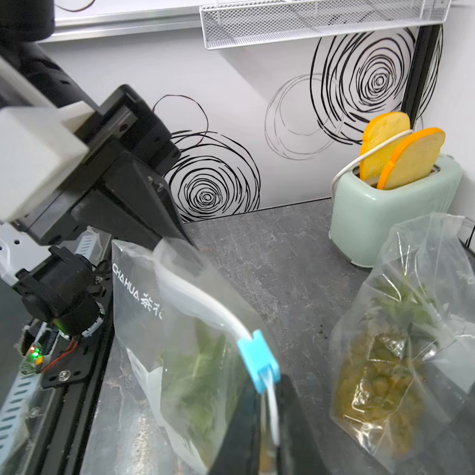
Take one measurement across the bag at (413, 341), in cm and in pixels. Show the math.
True size ≈ 20.7 cm
Edges: (357, 441), (465, 253)
Apparent size = √((465 − 357)² + (441 − 253)²) = 217 px
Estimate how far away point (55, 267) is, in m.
0.38
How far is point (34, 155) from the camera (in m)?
0.09
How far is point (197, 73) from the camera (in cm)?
55.4
